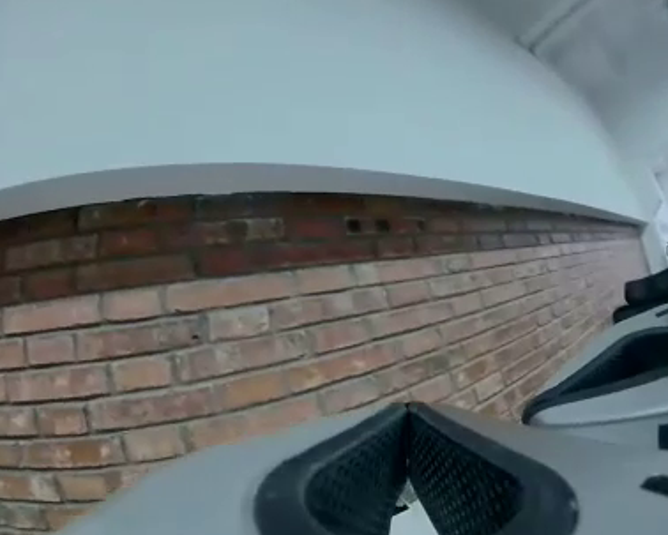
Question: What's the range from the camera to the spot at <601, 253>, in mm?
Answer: 1073 millimetres

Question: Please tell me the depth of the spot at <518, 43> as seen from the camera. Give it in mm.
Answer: 1299 millimetres

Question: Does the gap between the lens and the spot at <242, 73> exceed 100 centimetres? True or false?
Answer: False

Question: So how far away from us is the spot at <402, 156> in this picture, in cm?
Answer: 52.8 centimetres

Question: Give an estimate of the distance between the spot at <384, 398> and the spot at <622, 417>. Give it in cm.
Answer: 50.4 centimetres

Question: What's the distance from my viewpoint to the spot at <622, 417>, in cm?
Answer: 5.4 centimetres

